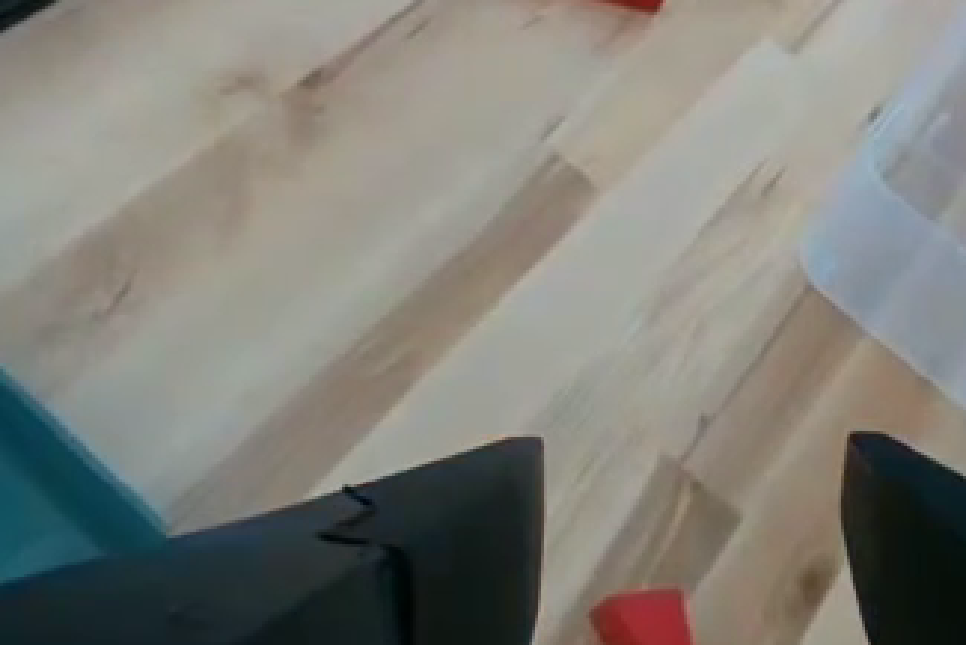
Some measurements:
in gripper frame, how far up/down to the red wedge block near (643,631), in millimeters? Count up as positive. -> -152
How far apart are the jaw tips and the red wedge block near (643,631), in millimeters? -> 225
